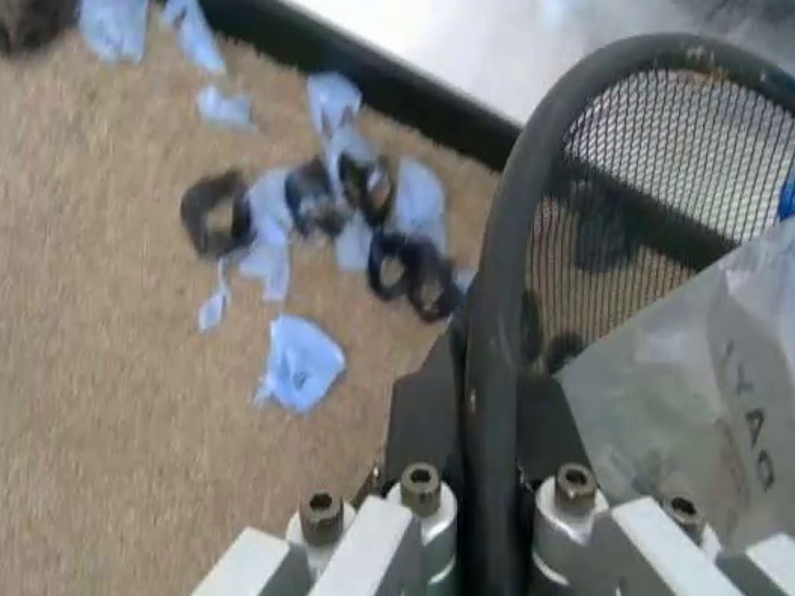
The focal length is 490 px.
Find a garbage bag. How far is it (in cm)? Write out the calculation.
Location: (305, 361)
Edge pixels: (269, 359), (339, 375)
Size in pixels = √((339 - 269)² + (375 - 359)²) = 72 px
Real size ≈ 5.5 cm
Distance = focal length · real size / size in pixels = 490 · 5.5 / 72 = 37.4 cm
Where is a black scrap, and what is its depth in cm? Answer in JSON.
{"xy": [214, 189], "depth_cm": 39.2}
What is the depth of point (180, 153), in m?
0.390
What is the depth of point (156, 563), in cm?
33.0
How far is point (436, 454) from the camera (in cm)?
10.2
